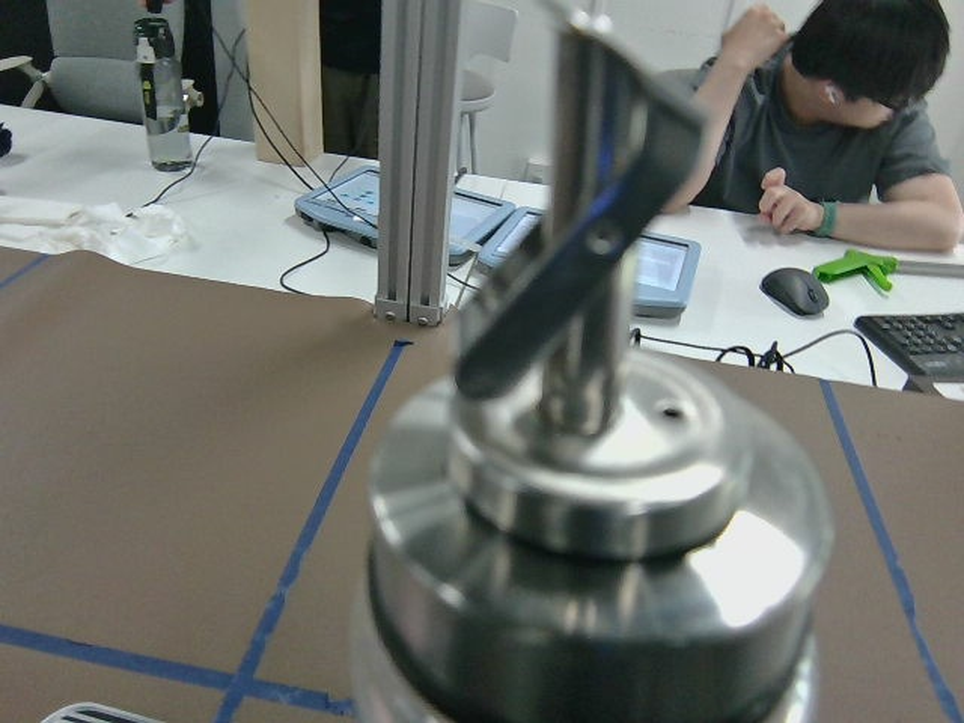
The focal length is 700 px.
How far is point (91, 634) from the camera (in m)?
0.389
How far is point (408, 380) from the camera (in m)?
0.607
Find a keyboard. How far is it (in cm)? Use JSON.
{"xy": [922, 342], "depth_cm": 90.5}
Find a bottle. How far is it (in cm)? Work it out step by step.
Location: (158, 68)
Edge pixels: (142, 97), (182, 91)
Size in the image = √((182 − 142)² + (97 − 91)²) = 40 px
Physical size ≈ 6.3 cm
Distance = focal length × physical size / size in the image = 700 × 6.3 / 40 = 110.2 cm
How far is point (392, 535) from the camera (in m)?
0.163
